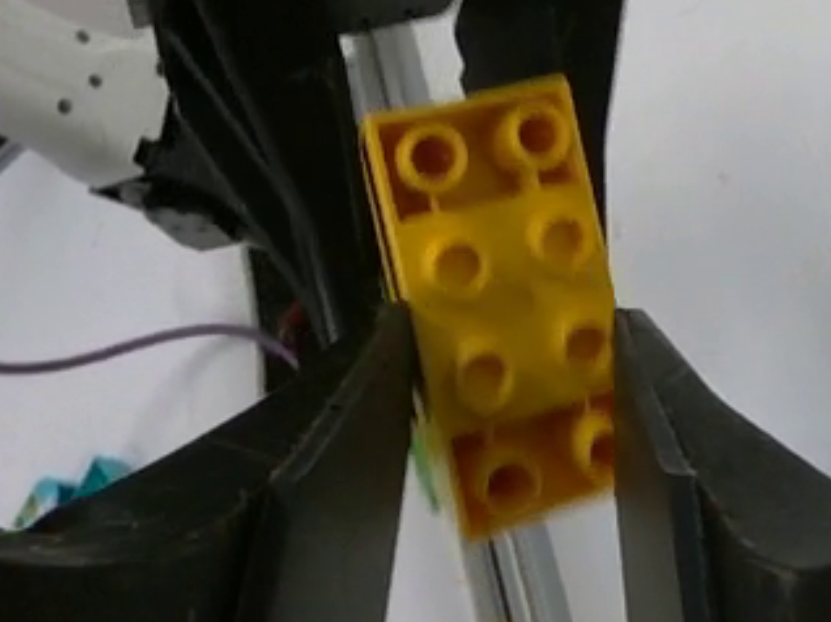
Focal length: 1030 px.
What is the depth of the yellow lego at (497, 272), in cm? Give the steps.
Actual span ≈ 6.1 cm
Edges: (462, 104), (548, 511)
Span in pixels = √((548 − 462)² + (511 − 104)²) = 416 px
Distance = focal length × actual span / span in pixels = 1030 × 6.1 / 416 = 15.1 cm
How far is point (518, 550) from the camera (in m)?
0.47
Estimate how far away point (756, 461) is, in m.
0.09
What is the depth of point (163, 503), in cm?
7.8
